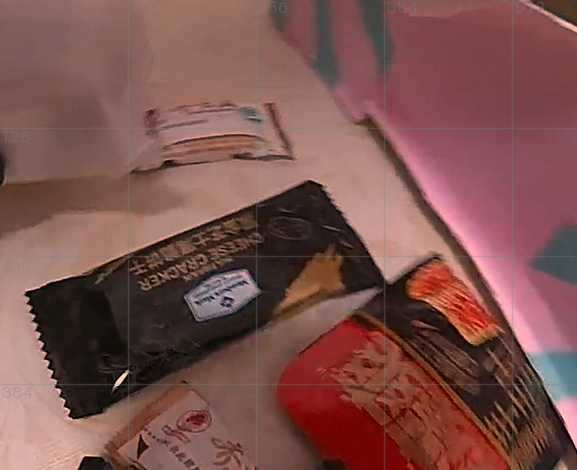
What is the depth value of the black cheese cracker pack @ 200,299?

0.127 m

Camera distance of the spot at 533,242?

0.133 m

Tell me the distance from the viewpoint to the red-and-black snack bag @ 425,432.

0.112 m

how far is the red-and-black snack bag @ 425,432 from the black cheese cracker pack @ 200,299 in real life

0.064 m

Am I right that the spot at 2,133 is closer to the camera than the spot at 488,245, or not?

yes

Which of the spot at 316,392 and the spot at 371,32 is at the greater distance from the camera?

the spot at 371,32

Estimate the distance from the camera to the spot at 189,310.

0.125 m

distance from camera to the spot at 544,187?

0.123 m

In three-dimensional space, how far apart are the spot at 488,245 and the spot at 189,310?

0.090 m

